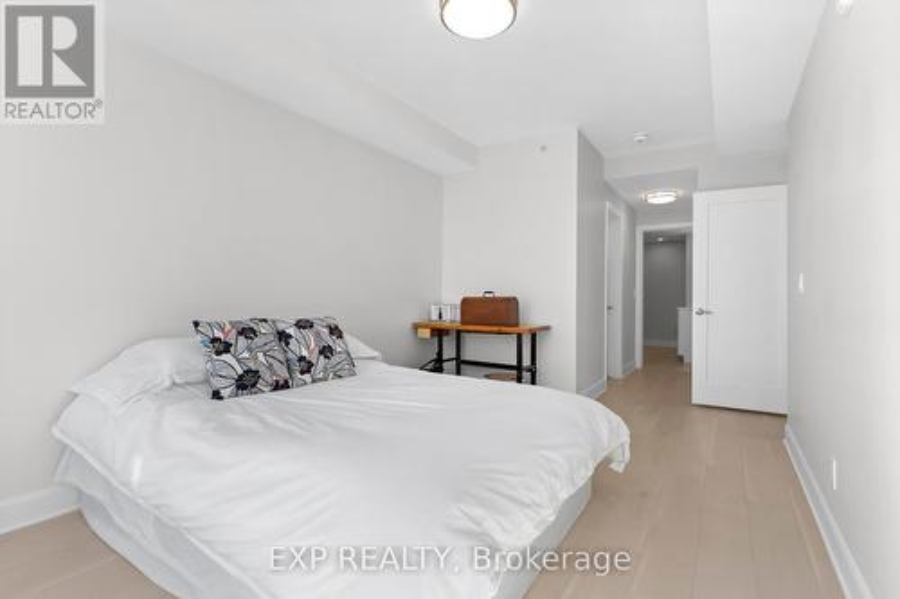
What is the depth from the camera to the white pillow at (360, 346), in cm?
303.0
